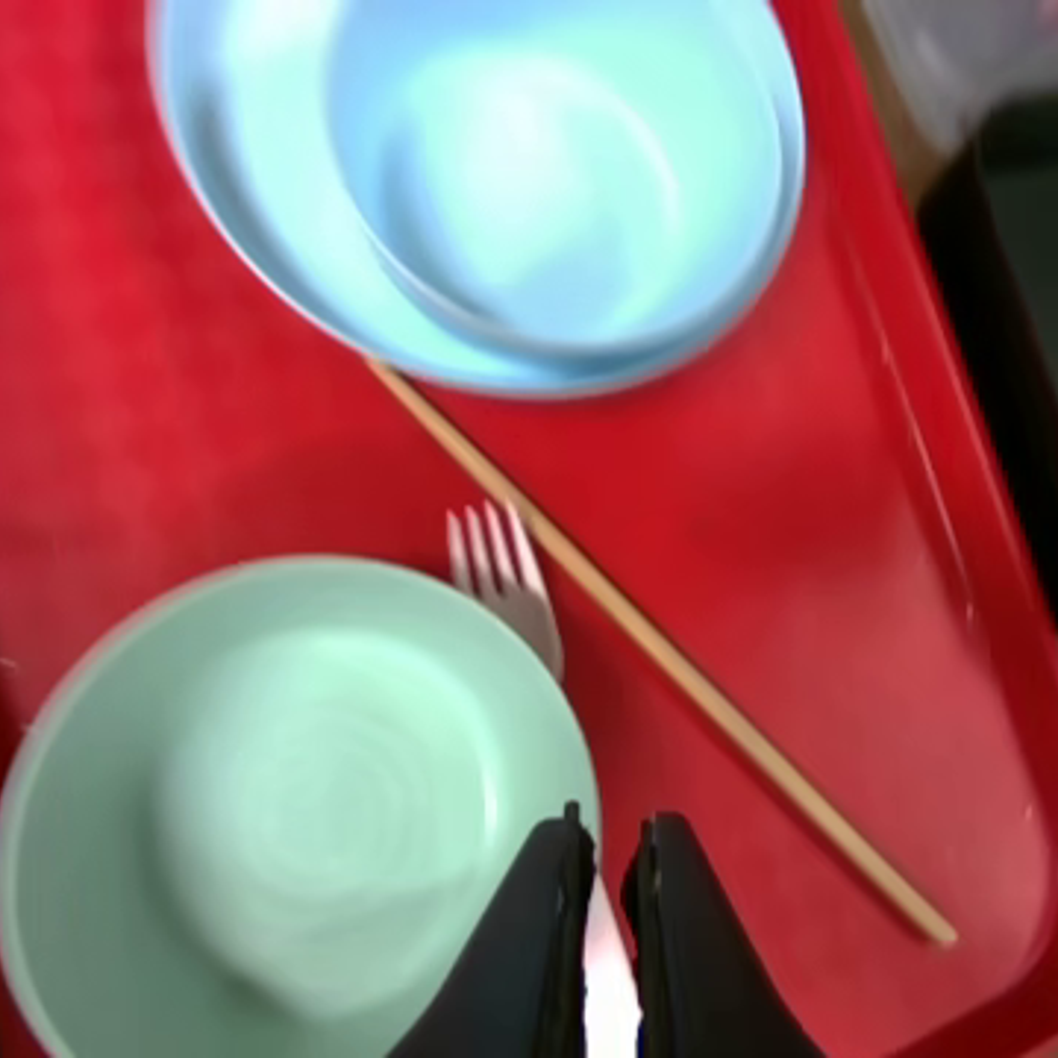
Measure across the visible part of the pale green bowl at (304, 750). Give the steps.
Real size ~ 12.6 cm
Opposite edges: (1, 808), (598, 808)
Apparent size = 598 - 1 = 597 px
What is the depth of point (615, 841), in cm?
26.5
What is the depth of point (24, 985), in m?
0.181
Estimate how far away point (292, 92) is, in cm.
26.6
